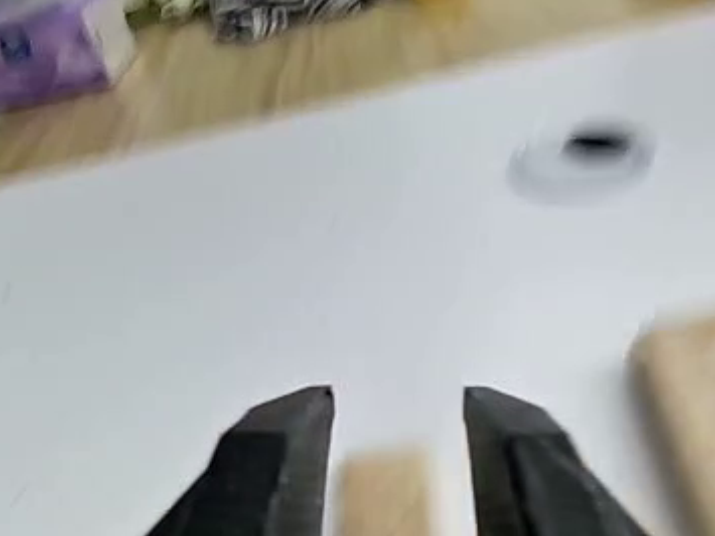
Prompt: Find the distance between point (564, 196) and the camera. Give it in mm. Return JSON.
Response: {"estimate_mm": 270}

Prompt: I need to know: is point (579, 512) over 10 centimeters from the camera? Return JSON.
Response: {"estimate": false}

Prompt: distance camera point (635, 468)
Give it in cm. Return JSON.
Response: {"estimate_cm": 15.8}

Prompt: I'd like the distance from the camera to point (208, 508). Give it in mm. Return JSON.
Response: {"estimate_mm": 64}

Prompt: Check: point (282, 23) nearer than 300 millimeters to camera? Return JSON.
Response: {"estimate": false}

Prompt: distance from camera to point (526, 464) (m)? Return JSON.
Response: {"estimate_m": 0.068}

